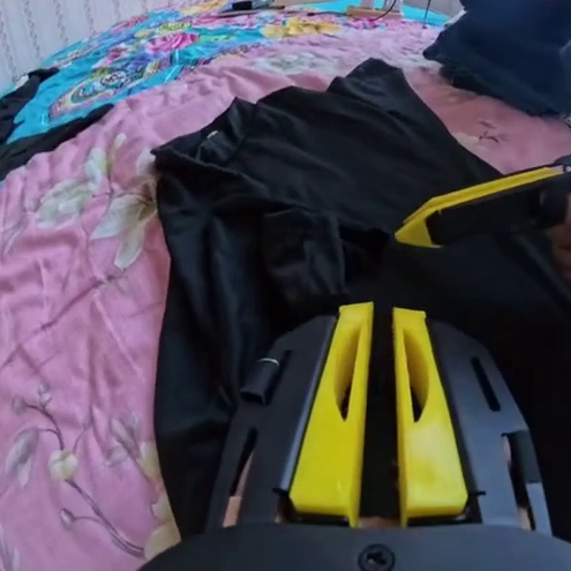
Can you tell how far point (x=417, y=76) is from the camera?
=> Roughly 23 inches.
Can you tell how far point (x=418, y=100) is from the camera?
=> Roughly 19 inches.
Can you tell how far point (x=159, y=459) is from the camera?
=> Roughly 9 inches.
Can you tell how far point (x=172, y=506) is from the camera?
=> Roughly 8 inches.
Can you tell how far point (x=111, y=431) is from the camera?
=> Roughly 10 inches.
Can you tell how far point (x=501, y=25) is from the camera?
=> Roughly 17 inches.
